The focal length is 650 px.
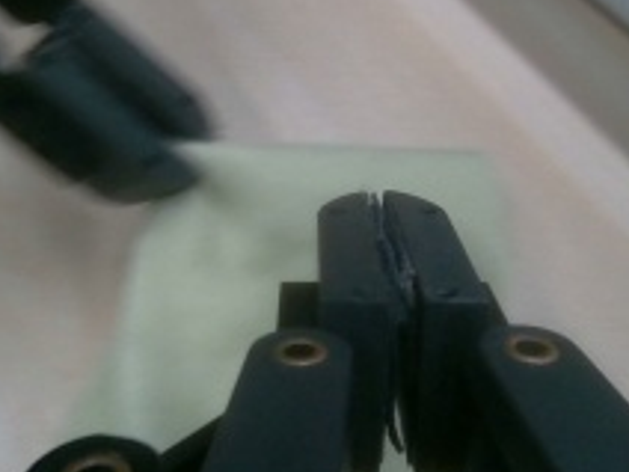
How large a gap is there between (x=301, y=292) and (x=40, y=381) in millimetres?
92

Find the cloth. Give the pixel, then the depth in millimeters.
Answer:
(283, 247), 127 millimeters

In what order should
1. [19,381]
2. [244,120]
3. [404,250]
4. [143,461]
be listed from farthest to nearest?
[244,120]
[19,381]
[404,250]
[143,461]

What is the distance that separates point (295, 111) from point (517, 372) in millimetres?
125

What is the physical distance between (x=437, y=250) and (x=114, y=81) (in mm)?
79

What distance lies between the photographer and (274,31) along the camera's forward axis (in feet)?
0.634

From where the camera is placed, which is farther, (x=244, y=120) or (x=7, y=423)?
(x=244, y=120)

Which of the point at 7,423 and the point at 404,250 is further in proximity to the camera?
the point at 7,423

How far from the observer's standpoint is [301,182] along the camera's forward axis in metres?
0.126

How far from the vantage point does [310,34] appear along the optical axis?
192mm

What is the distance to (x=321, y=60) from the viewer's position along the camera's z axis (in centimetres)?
18.7

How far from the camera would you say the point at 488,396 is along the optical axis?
0.220 feet

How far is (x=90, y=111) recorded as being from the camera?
117mm

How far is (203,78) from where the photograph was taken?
18.6 centimetres

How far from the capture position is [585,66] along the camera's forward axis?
0.180 m

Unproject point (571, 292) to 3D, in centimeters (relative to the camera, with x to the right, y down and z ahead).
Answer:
(6.0, 1.3, 15.0)

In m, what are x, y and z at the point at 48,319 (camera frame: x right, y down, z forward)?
(-0.063, 0.020, 0.154)
